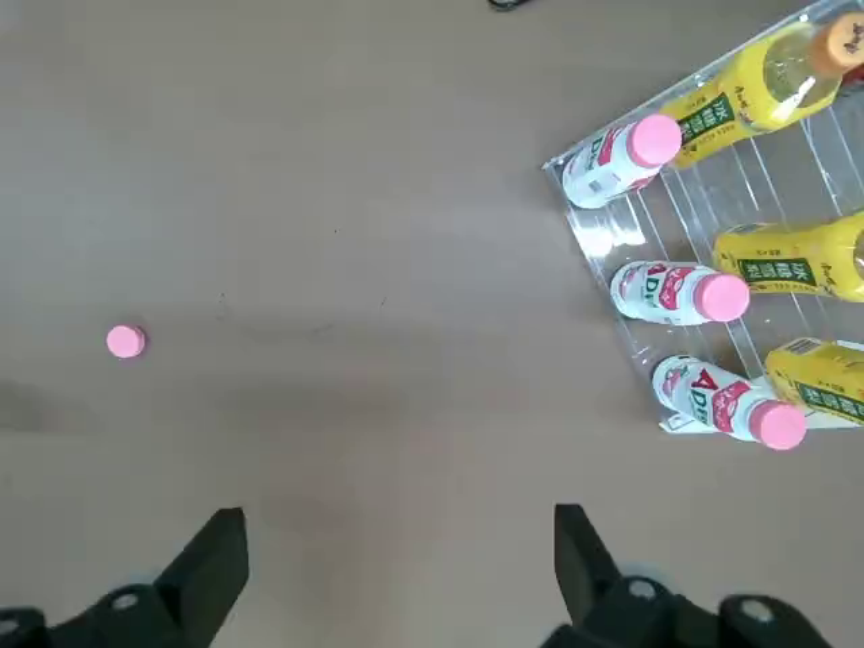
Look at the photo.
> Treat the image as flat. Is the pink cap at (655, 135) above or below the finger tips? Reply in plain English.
The pink cap at (655, 135) appears above the finger tips in the image.
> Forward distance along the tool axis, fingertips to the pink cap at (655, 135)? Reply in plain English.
For the fingertips to be even with the pink cap at (655, 135), the arm must advance 0.268 m.
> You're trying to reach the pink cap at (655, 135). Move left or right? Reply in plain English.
From the hand's current position, the pink cap at (655, 135) is to the right.
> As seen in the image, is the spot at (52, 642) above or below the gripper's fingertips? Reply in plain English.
The spot at (52, 642) appears below the gripper's fingertips in the image.
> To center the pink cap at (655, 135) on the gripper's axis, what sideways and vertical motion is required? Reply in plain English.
The alignment correction needed for the pink cap at (655, 135) in the end effector's frame is 0.179 m to the right and 0.172 m up.
